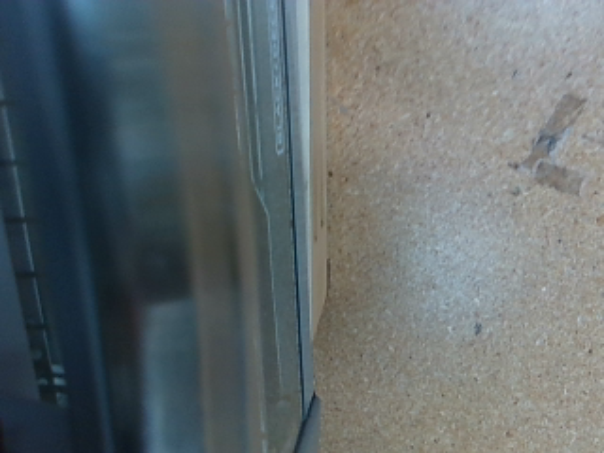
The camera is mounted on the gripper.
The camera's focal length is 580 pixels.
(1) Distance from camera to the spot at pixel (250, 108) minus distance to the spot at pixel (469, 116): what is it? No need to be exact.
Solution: Just about -10 centimetres.
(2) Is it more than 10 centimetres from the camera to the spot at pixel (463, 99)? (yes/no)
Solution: Yes
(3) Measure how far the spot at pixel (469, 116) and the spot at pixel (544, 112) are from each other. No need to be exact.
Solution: Around 4 centimetres.
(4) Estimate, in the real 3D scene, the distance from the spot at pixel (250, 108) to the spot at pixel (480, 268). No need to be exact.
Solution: My estimate is 17 centimetres.
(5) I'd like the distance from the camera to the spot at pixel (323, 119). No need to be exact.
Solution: Roughly 29 centimetres.
